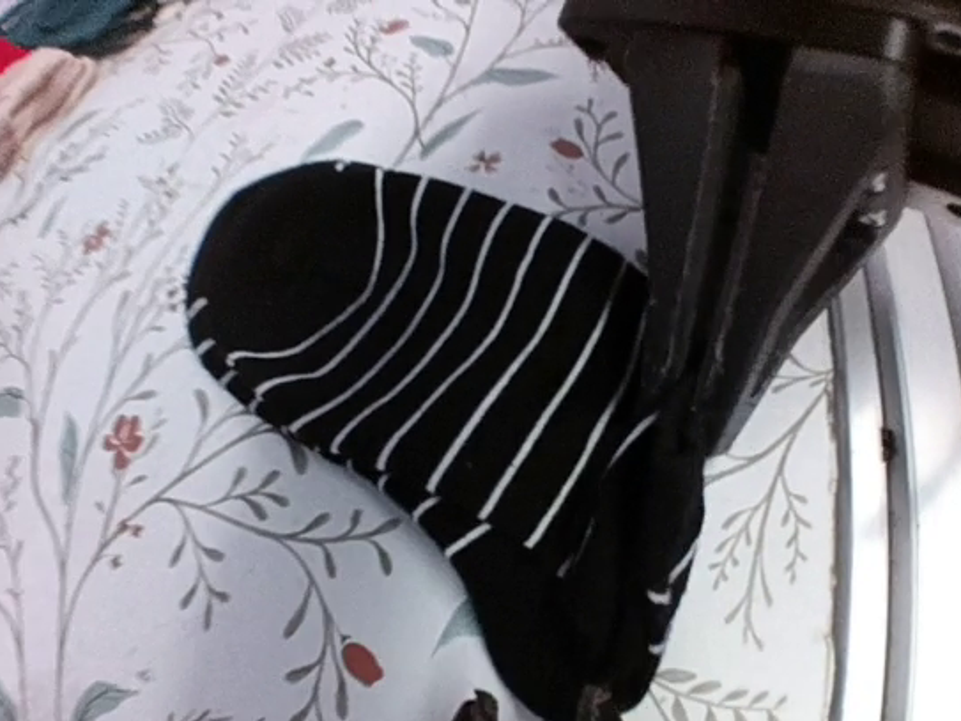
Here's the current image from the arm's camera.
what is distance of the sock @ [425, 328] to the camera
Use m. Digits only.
0.14
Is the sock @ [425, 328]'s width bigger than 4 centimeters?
yes
